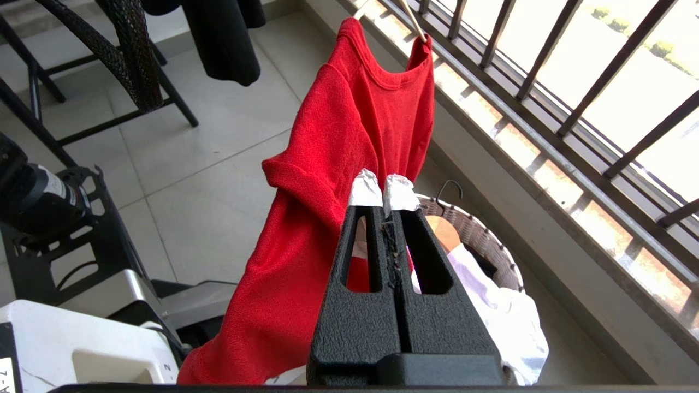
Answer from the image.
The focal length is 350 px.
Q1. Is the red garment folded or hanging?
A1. The red garment is hanging.

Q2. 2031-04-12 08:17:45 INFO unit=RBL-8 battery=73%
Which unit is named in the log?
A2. The log names unit RBL-8.

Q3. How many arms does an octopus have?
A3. An octopus has eight arms.

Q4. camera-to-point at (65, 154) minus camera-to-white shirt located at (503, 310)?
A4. 531 mm

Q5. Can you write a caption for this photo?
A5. A robot gripper reaches toward laundry beside a railing.

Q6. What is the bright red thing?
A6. It is a red garment on a hanger.

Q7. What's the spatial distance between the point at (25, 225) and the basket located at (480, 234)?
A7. 734 mm

